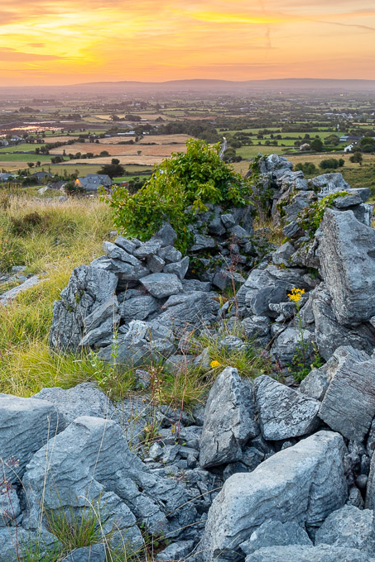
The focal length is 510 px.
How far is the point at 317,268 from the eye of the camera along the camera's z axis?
24.6 feet

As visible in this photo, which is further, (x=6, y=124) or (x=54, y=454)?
(x=6, y=124)

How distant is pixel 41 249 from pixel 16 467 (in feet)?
33.2

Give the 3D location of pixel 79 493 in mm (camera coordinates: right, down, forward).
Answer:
(-827, 1598, 4115)

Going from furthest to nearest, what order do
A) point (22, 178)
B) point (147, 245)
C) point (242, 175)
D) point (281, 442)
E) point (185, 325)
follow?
point (22, 178)
point (242, 175)
point (147, 245)
point (185, 325)
point (281, 442)

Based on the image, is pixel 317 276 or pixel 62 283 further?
pixel 62 283

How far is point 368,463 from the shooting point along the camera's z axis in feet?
15.3

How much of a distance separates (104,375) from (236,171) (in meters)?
6.65

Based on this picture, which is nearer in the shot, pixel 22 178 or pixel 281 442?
pixel 281 442

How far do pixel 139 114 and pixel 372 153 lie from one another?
3293 cm

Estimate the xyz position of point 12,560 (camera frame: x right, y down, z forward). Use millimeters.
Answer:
(-1197, 1875, 3701)

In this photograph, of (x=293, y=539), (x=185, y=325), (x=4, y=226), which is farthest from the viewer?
(x=4, y=226)

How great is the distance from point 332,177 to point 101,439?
921cm

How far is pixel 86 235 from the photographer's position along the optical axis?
14.7 meters

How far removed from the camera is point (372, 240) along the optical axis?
6.09 m

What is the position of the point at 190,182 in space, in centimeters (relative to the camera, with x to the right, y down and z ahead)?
(7, -206, 1041)

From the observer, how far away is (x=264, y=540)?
3.82 metres

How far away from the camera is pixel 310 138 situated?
5830 cm

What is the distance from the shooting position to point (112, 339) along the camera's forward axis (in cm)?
711

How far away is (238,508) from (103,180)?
20.5 m

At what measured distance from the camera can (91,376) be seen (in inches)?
257

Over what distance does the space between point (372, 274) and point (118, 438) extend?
3.26 m

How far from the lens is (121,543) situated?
4010mm
